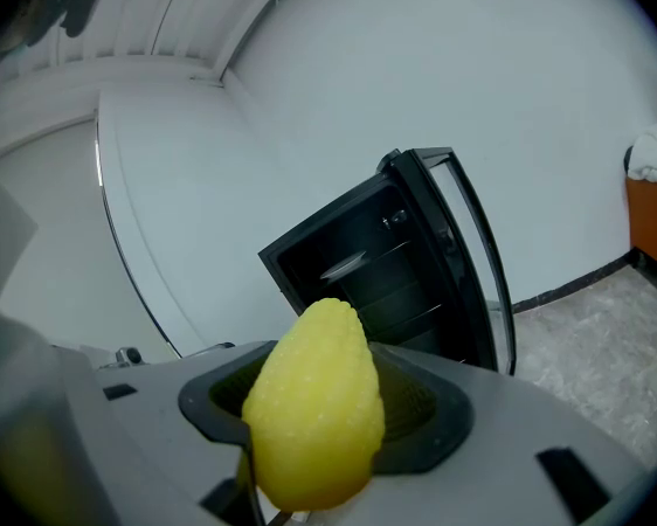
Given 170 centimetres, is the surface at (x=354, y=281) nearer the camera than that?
Yes
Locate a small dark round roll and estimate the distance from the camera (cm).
I can't spot any small dark round roll.
